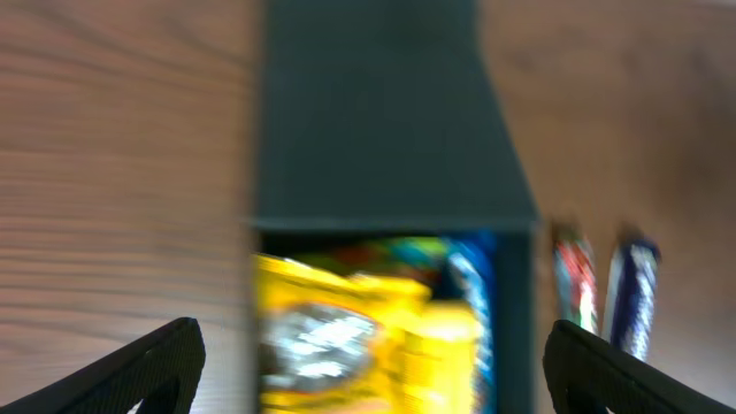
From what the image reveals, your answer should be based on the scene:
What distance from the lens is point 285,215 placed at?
22.2 cm

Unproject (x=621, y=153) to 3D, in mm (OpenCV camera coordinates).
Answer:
(258, -56, 382)

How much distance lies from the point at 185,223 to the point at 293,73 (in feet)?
0.462

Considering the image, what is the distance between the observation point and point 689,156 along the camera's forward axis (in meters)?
0.404

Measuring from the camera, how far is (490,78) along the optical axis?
13.79 inches

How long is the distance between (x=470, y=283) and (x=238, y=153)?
0.685ft

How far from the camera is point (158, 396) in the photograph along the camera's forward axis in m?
0.081

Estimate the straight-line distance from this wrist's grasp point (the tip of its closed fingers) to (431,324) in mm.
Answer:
160

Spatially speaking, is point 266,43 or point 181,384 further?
point 266,43

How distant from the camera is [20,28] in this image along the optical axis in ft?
0.866

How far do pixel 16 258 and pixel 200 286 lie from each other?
122mm

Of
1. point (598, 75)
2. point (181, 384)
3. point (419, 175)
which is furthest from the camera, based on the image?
point (598, 75)

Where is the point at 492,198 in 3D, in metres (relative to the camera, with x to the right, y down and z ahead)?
(0.085, -0.006, 0.261)

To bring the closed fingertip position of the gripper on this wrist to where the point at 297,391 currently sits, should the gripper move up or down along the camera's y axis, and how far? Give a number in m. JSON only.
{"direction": "down", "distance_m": 0.090}

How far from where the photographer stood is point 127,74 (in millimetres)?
279

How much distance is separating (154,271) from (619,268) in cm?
41.6

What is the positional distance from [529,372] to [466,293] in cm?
6.7

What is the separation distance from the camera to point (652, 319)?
0.383 metres

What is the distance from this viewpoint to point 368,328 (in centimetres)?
24.8

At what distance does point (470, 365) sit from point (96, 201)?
289mm

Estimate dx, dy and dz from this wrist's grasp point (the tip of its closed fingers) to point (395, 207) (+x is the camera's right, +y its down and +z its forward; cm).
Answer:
(1.6, -3.4, 14.7)

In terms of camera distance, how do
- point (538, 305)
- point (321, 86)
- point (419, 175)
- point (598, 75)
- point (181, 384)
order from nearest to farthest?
point (181, 384) < point (419, 175) < point (321, 86) < point (538, 305) < point (598, 75)

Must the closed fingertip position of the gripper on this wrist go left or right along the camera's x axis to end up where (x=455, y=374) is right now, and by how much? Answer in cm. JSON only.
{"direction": "right", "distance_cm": 5.6}

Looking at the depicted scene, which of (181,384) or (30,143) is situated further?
(30,143)

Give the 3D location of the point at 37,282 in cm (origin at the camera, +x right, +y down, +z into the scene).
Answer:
(-23.5, 5.3, 26.0)

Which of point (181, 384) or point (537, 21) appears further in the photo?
point (537, 21)

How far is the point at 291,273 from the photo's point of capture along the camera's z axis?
0.806 feet
